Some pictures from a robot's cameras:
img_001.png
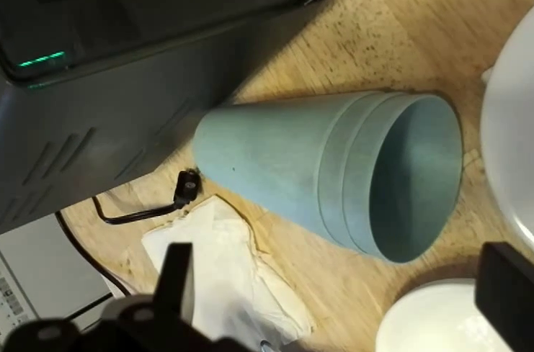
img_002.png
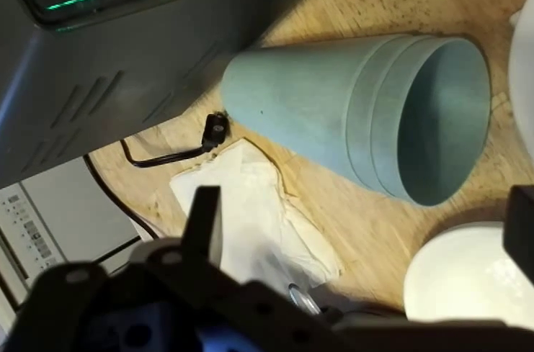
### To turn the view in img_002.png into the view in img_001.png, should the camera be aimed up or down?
up

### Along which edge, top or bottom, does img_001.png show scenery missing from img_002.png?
top

